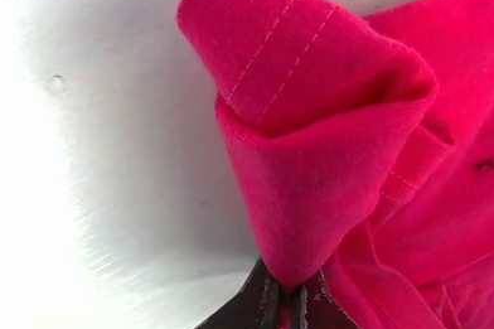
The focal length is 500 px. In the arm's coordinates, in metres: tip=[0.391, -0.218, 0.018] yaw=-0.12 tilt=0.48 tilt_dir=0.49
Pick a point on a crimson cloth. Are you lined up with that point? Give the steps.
Crimson cloth: pixel (487, 153)
Where the gripper would land: (288, 256)
Error right in the image ≈ 0.067 m
Error up in the image ≈ 0.024 m
Image right, in the arm's axes = (cos(yaw), sin(yaw)) = (cos(-0.12), sin(-0.12)) = (0.993, -0.120)
Image up, in the arm's axes = (-sin(yaw), cos(yaw)) = (0.120, 0.993)
Move = error right × image right + error up × image up = 0.067 × (0.993, -0.120) + 0.024 × (0.120, 0.993) = (0.069, 0.016) m
New position = tip + move = (0.391, -0.218) + (0.069, 0.016) = (0.460, -0.202) m
Distance to move = √(0.069² + 0.016²) = 0.071 m
Lined up (within 0.02 m)? 0.071 ≥ 0.02, so no
